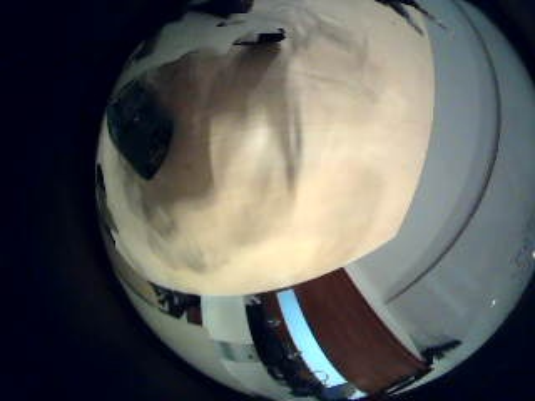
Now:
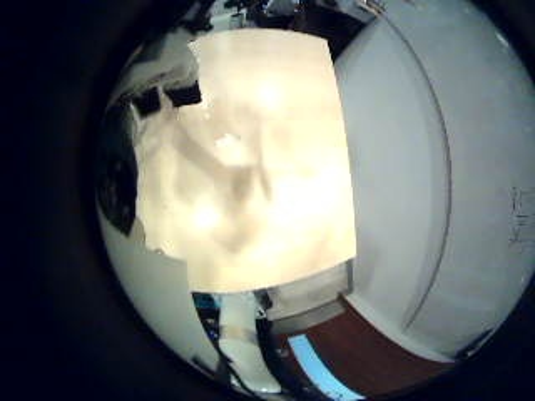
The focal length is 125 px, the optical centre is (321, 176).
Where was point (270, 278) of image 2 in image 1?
[266, 283]
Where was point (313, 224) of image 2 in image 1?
[370, 191]
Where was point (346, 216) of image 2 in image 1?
[412, 180]
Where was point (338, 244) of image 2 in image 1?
[386, 225]
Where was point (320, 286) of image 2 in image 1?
hidden
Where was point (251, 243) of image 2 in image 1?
[217, 235]
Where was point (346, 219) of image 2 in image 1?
[410, 186]
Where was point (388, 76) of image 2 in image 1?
out of view
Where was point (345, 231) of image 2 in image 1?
[401, 204]
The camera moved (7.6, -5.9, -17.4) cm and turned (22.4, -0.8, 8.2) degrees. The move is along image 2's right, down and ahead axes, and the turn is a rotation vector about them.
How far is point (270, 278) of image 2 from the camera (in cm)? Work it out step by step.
Same point in image 1: (266, 283)
Lens distortion: too large to triangulate
Depth by eye ≈ 23.3 cm
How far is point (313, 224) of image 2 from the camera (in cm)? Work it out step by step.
Same point in image 1: (370, 191)
Lens distortion: small
Corrected for the turn = (370, 191) rotated by (-22.4, 0.8, -8.2) degrees = (384, 237)
Parallax in x = 384 - 313 = 71 px
Pixels from centre = 384 - 321 = 63 px
Depth = (focal length * move right - pixels from centre * move ahead) / parallax = (125 * 7.6 - 63 * (-17.4)) / 71 = (950 - (-1096.2)) / 71 = 2046.2 / 71 = 28.8 cm
